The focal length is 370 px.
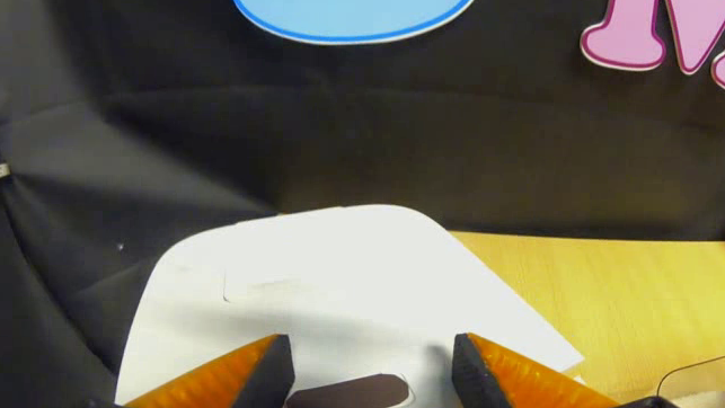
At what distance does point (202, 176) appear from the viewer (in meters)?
0.582

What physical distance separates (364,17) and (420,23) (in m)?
0.058

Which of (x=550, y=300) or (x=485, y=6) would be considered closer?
(x=485, y=6)

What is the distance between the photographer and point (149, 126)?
1.659ft

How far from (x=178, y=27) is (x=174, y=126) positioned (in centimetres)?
18.3

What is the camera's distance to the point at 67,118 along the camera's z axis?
18.11 inches

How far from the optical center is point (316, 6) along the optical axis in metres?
0.329

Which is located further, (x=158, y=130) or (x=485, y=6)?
(x=158, y=130)

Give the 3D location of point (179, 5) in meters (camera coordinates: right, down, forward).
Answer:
(-0.237, -0.285, 0.351)

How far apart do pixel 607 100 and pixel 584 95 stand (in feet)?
0.112

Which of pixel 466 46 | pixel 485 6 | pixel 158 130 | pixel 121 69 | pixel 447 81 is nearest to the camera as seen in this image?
pixel 485 6

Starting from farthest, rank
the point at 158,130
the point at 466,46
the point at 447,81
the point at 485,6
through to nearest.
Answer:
1. the point at 158,130
2. the point at 447,81
3. the point at 466,46
4. the point at 485,6

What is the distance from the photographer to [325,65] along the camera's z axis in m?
0.389

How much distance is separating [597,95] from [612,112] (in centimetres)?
3.7

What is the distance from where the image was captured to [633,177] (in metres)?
0.422

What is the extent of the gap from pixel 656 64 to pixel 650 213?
30.7cm

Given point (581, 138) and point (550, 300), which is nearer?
point (581, 138)

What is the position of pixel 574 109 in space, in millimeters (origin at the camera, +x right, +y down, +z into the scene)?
(256, -127, 368)

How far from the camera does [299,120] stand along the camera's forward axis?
1.499 feet

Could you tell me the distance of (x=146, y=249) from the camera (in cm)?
62.8

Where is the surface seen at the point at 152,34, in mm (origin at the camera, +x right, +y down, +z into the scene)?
(-294, -262, 385)

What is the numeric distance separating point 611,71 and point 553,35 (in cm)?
9.0

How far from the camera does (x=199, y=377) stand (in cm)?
10.9
